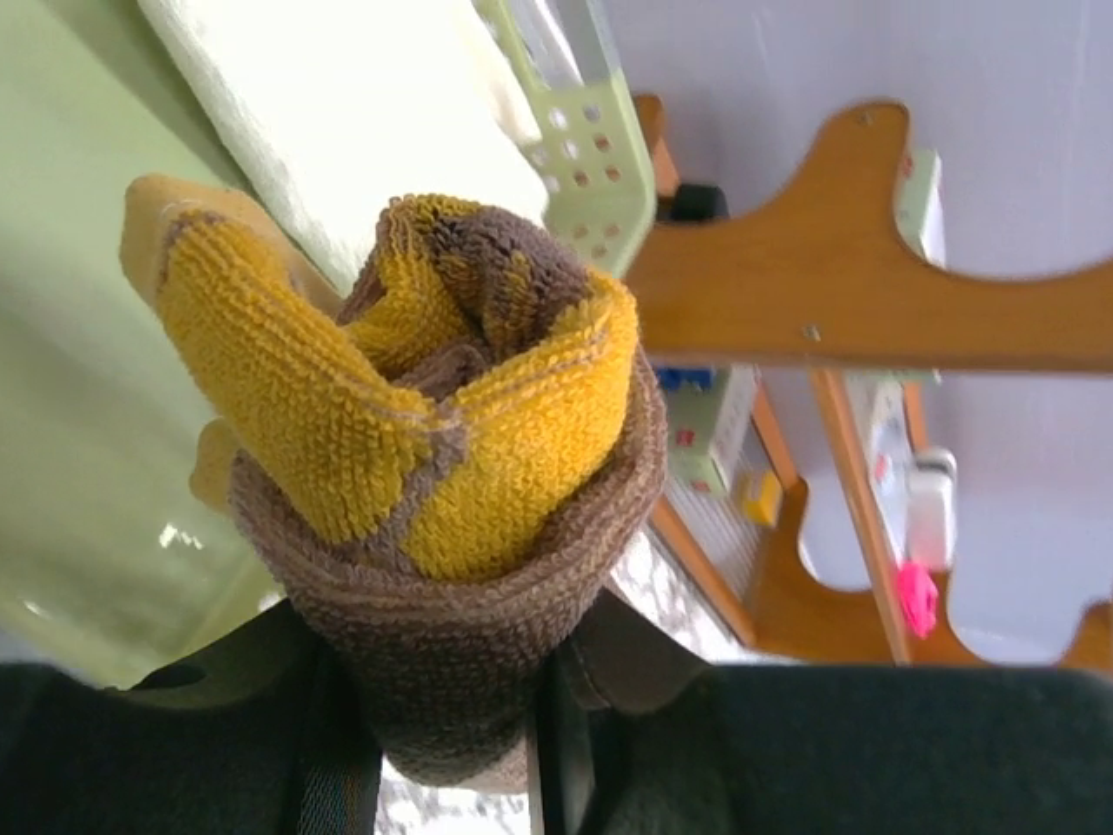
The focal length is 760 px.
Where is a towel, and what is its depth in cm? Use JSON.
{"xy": [360, 94], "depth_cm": 24.2}
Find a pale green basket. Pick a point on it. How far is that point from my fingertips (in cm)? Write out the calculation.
Where the fingertips would meet: at (457, 520), depth ~ 14.9 cm
Pale green basket: at (592, 160), depth ~ 33.5 cm
Ahead = object depth - fingertip depth = 33.5 - 14.9 = 18.6 cm
Right of the fingertips ~ 5.1 cm
Down from the fingertips ~ -13.7 cm
Straight-line distance = sqrt(ahead**2 + right**2 + down**2) = sqrt(18.6**2 + 5.1**2 + (-13.7)**2) = 23.7 cm
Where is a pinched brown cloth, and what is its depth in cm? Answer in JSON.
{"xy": [433, 468], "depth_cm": 7.2}
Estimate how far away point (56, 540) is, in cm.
22.7
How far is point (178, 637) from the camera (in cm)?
26.2
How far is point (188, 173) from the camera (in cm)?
24.7
